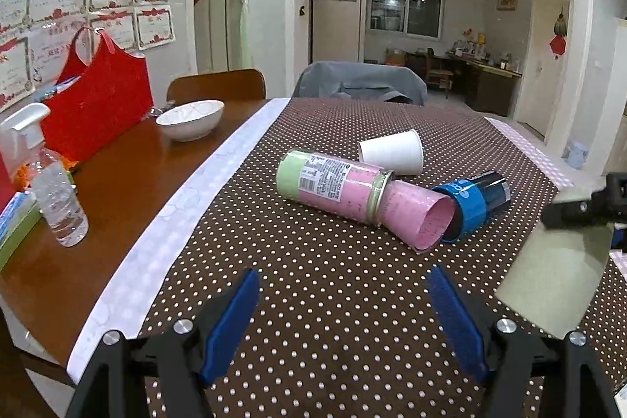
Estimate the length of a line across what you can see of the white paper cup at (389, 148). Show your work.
True size ≈ 5.5 cm
Opposite edges: (387, 135), (395, 172)
Size in the image = √((395 − 387)² + (172 − 135)²) = 38 px
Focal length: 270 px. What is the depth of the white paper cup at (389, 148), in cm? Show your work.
Distance from the camera = focal length × true size / size in the image = 270 × 5.5 / 38 = 39.1 cm
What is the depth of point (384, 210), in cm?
28.9
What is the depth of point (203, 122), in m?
0.504
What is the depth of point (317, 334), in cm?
20.4
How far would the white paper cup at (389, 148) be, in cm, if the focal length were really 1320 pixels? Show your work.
Distance from the camera = focal length × true size / size in the image = 1320 × 5.5 / 38 = 191.1 cm
